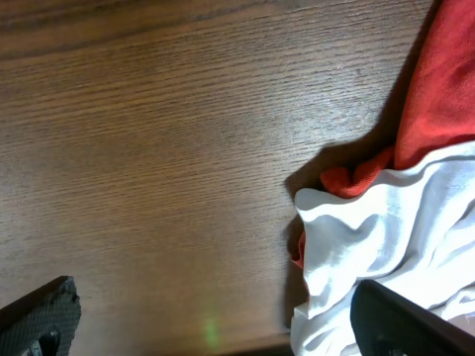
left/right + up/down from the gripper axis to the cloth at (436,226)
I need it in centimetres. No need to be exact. right: 12 cm, down: 3 cm
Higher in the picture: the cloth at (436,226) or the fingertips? the cloth at (436,226)
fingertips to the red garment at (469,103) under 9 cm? no
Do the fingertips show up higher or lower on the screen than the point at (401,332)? higher
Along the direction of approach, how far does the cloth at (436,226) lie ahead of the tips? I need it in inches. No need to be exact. 3 in
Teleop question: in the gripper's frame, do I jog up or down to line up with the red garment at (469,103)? up
